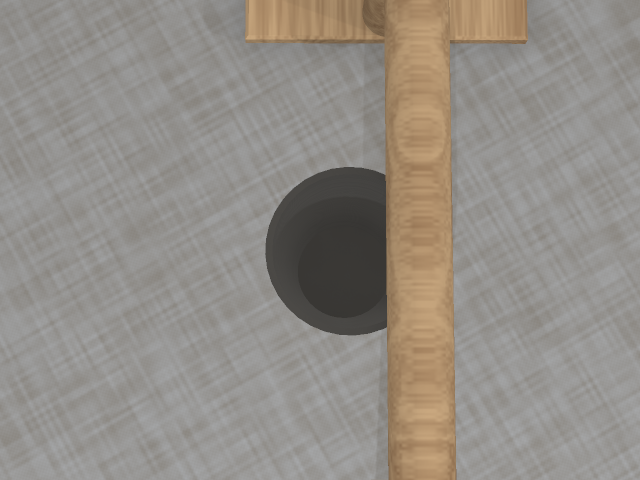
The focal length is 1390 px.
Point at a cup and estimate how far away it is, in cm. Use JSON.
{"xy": [332, 251], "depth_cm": 67.2}
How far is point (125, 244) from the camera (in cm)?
78.1
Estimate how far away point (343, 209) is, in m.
0.65
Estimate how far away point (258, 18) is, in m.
0.79
